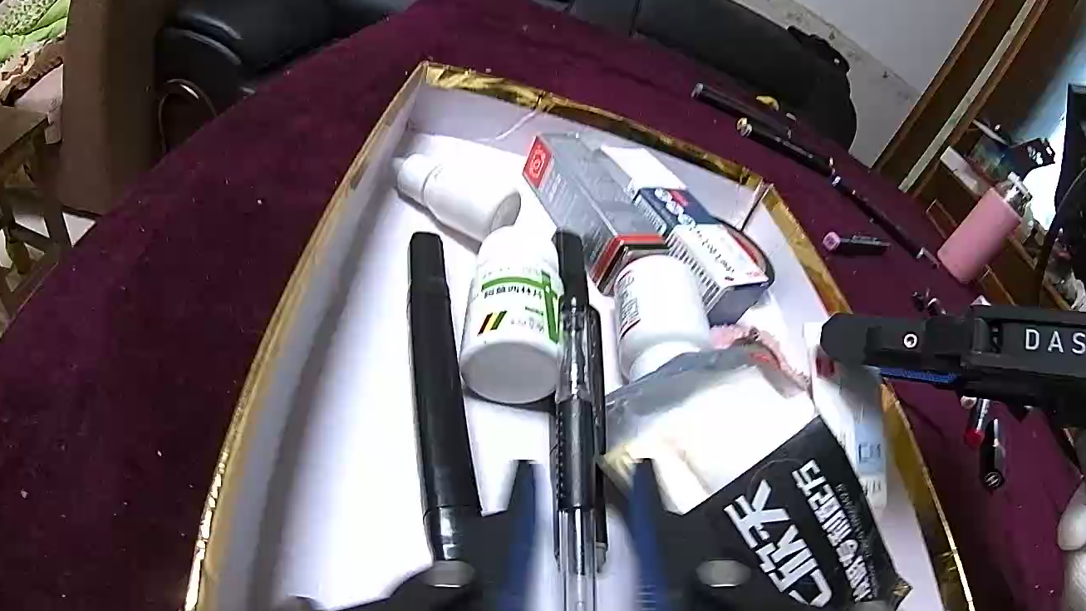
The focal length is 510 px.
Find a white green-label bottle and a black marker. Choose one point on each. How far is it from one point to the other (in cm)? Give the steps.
White green-label bottle: pixel (514, 318), depth ≈ 14.9 cm
Black marker: pixel (439, 385), depth ≈ 14.2 cm
Gap across the image ≈ 2.8 cm
Depth gap = 14.9 − 14.2 = 0.7 cm
Distance = √(gap across the image² + depth gap²) = √(2.8² + 0.7²) = 2.9 cm
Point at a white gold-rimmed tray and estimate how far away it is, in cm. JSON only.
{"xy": [311, 252], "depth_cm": 11.7}
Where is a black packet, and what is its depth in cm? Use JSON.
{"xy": [809, 518], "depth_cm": 11.4}
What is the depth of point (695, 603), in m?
0.071
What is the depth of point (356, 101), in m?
0.249
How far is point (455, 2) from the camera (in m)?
0.458
